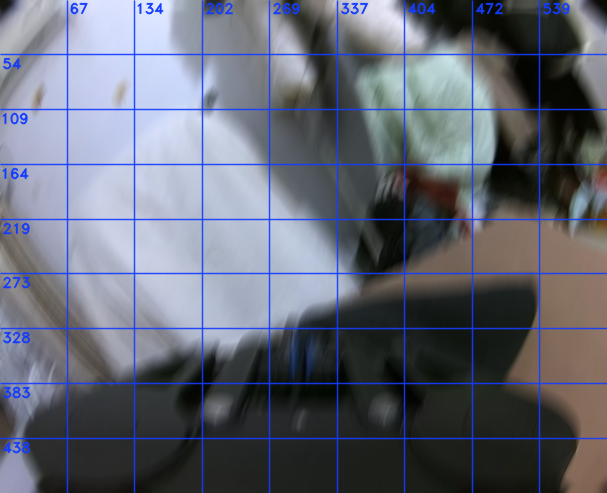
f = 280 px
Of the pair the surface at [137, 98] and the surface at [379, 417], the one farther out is the surface at [137, 98].
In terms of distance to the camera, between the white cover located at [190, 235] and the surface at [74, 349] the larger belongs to the surface at [74, 349].
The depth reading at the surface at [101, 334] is 31 in.
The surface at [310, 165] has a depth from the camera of 36 in.
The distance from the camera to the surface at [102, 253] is 27 in.
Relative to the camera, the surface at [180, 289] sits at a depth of 27 in.
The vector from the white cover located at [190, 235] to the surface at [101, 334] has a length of 20 in.
